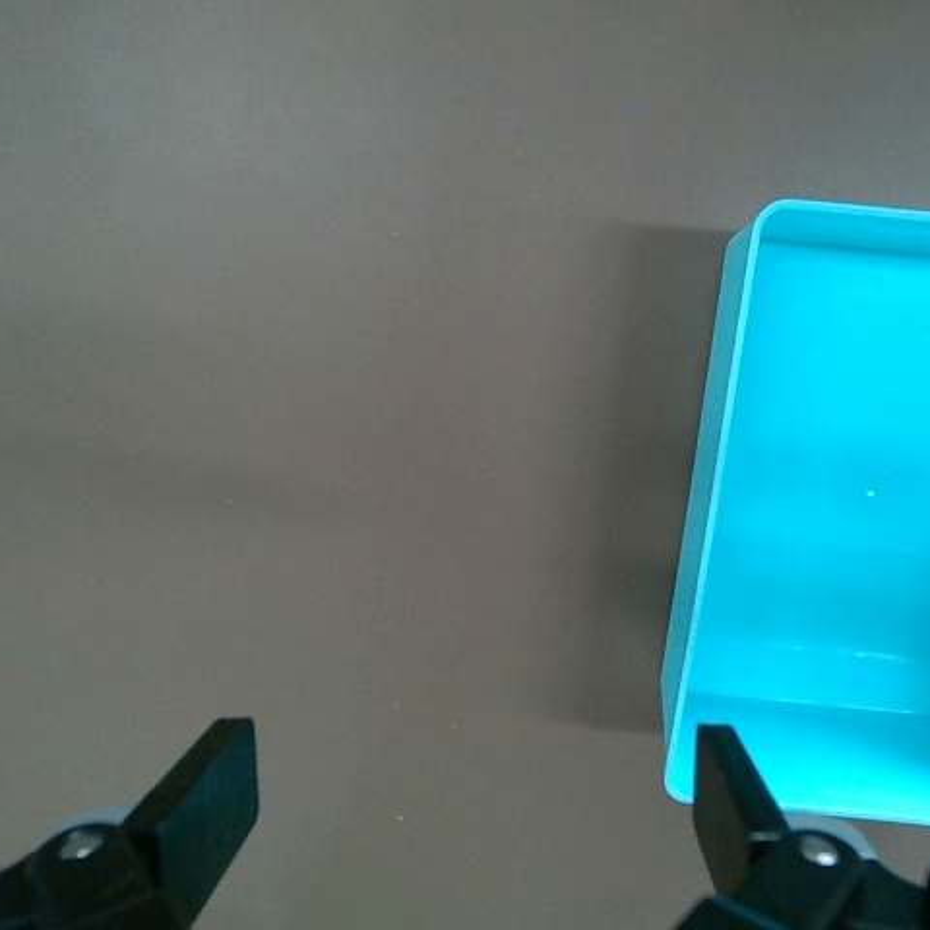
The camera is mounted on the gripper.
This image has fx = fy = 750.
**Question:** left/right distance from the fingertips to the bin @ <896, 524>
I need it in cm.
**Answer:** right by 24.3 cm

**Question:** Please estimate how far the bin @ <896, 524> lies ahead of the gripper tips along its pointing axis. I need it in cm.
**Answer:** 30.5 cm

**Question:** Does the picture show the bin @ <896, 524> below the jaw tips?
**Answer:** no

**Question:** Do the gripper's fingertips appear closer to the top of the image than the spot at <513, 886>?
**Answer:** yes

